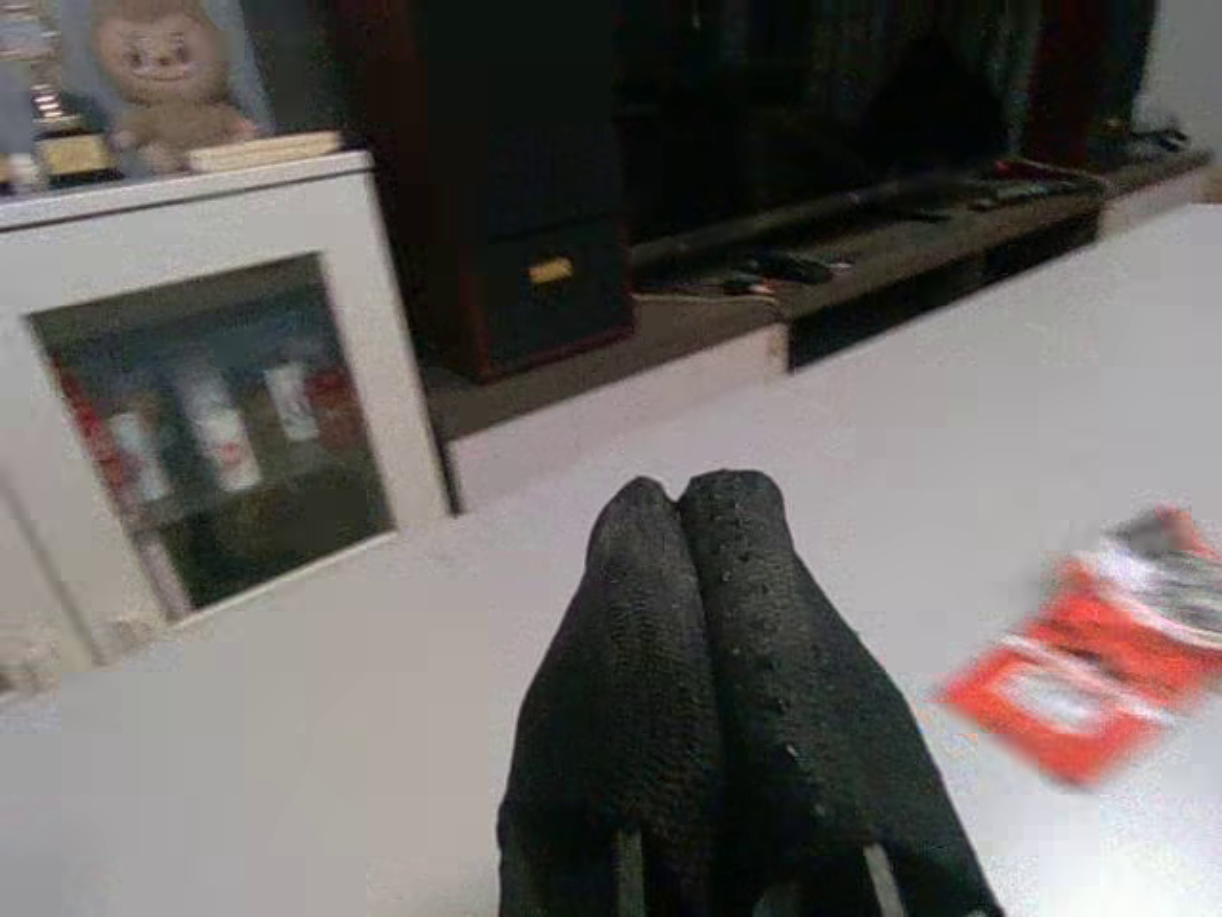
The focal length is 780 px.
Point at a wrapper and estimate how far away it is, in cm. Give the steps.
Position in the image: (1098, 652)
Edges: (1050, 594), (1176, 720)
Apparent span = √((1176 − 1050)² + (720 − 594)²) = 178 px
Actual span ≈ 6.1 cm
Distance from the camera = focal length × actual span ÷ apparent span = 780 × 6.1 ÷ 178 = 26.7 cm
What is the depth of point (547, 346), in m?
0.939
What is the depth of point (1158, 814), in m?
0.208
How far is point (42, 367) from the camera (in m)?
0.622
